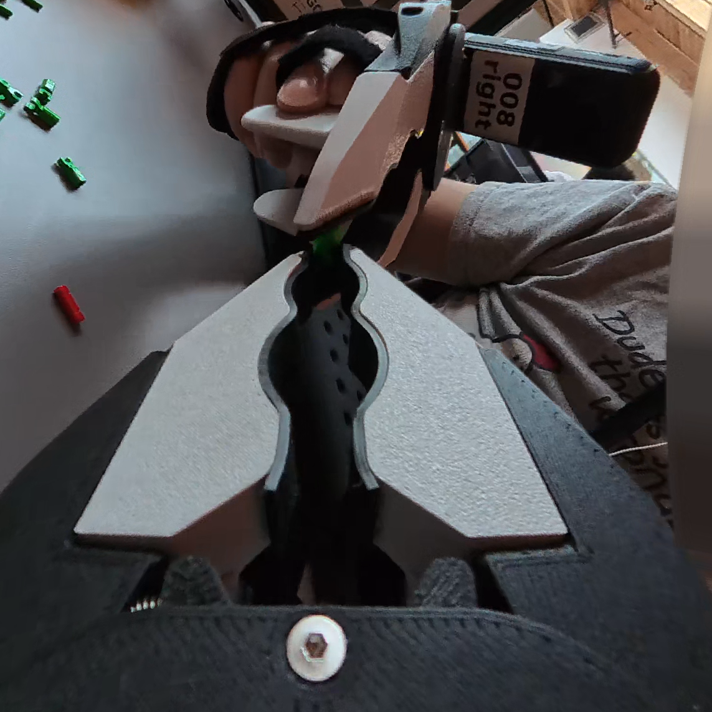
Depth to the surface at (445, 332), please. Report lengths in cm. 10.1
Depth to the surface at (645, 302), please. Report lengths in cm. 37.0
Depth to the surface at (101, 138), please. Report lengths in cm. 24.7
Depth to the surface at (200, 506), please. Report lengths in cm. 7.0
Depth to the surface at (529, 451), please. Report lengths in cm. 7.9
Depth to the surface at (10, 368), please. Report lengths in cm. 16.0
